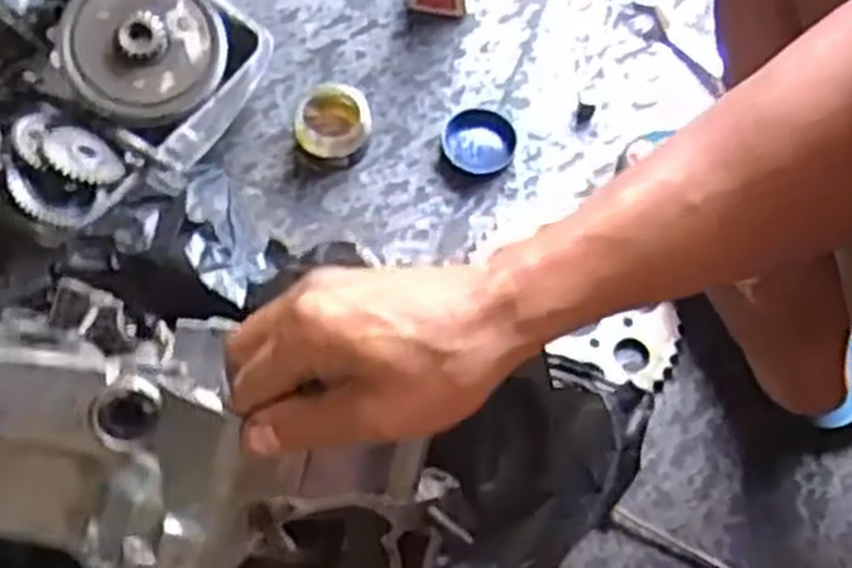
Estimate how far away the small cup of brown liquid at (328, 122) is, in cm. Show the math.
Opposite edges: (293, 122), (372, 122)
Physical size ≈ 6.5 cm
Apparent size = 372 - 293 = 79 px
Focal length ≈ 970 px
Depth = focal length · physical size / apparent size = 970 · 6.5 / 79 = 79.8 cm
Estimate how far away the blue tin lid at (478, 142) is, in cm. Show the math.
Opposite edges: (440, 142), (517, 142)
Physical size ≈ 6.3 cm
Apparent size = 517 - 440 = 77 px
Depth = focal length · physical size / apparent size = 970 · 6.3 / 77 = 79.4 cm
